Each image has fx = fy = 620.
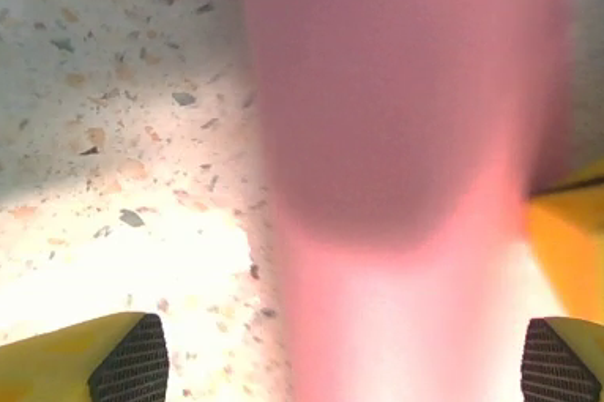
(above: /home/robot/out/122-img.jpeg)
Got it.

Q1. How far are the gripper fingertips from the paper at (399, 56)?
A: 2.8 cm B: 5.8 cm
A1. B: 5.8 cm

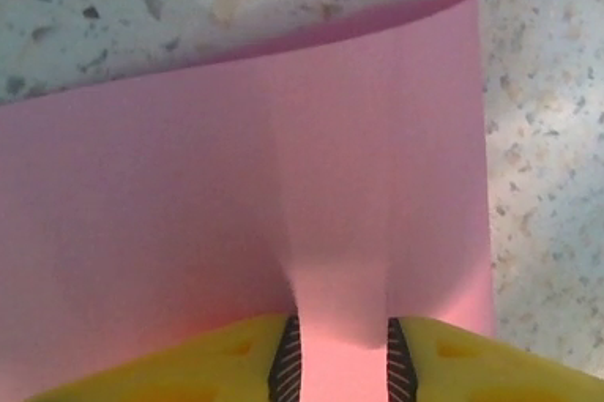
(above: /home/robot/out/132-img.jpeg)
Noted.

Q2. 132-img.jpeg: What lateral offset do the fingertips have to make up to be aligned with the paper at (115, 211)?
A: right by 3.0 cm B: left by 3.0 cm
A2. B: left by 3.0 cm

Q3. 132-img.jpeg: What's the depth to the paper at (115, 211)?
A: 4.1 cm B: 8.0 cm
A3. B: 8.0 cm

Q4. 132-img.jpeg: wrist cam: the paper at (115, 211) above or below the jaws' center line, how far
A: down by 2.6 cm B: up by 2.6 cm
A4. B: up by 2.6 cm

